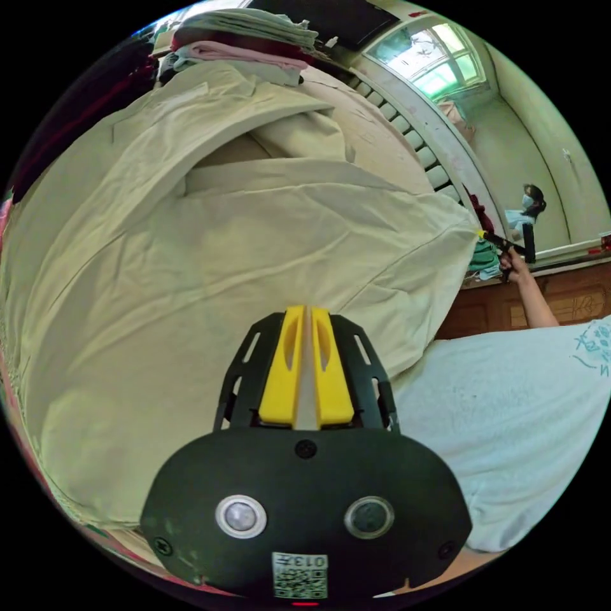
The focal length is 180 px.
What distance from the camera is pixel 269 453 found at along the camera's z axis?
0.043 metres

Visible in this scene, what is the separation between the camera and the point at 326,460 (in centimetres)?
4.2
